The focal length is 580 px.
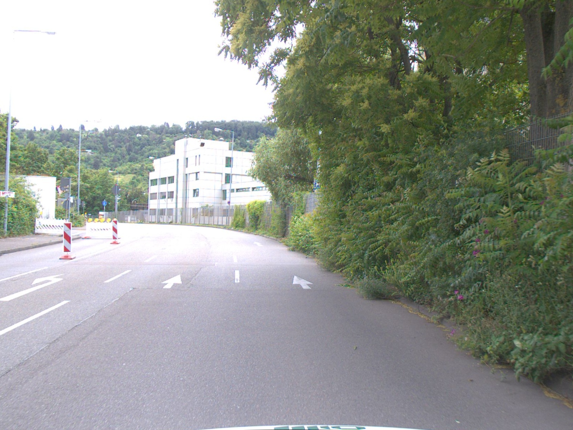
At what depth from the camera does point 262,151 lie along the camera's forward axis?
36.9 metres

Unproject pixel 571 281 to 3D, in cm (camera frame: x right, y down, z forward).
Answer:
(248, 55, 503)

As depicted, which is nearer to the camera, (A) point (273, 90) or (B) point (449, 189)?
(B) point (449, 189)

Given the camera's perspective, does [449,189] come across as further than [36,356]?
Yes

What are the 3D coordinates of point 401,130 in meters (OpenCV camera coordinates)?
(2.21, -1.55, 11.07)

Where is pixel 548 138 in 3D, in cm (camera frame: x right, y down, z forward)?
(314, -87, 689)

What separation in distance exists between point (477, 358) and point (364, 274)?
732 cm

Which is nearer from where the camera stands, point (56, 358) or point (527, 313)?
point (527, 313)

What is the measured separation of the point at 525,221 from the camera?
239 inches

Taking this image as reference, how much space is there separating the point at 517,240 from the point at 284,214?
33.4 m

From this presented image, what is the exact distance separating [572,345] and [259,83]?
1123cm

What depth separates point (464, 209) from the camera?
25.3 ft

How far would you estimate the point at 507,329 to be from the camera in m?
6.34

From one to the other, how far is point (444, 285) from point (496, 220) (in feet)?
4.80

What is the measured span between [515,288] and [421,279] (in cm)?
329

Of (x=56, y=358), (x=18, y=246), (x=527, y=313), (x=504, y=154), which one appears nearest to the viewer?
(x=527, y=313)

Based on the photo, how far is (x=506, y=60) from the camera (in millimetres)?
9043

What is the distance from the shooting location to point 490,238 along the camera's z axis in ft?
21.9

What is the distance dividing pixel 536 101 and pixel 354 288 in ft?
18.0

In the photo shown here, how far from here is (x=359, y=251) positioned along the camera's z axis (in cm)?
1283

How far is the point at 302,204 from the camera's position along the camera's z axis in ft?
104

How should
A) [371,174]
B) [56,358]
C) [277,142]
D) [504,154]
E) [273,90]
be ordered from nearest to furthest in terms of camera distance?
1. [56,358]
2. [504,154]
3. [371,174]
4. [273,90]
5. [277,142]

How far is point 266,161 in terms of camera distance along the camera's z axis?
35.9m
